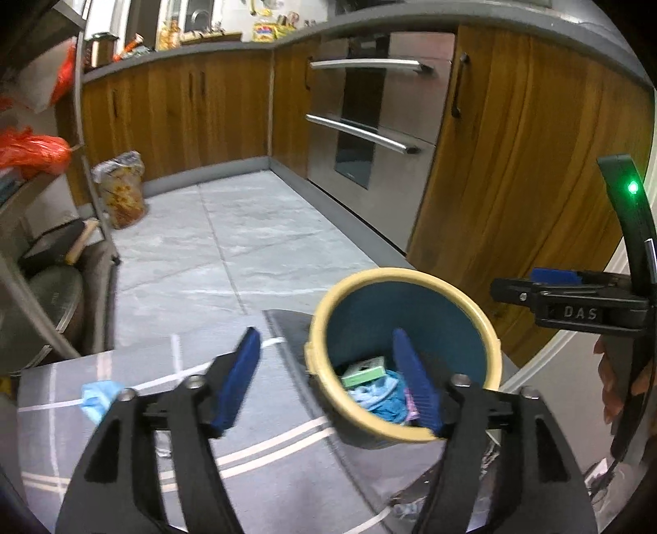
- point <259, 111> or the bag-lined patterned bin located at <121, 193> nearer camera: The bag-lined patterned bin located at <121, 193>.
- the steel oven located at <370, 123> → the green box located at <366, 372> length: 64 cm.
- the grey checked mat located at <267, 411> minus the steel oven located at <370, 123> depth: -39 cm.
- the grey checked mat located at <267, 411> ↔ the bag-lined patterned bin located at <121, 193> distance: 109 cm.
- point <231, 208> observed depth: 105 cm.
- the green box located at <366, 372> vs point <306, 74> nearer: The green box located at <366, 372>.
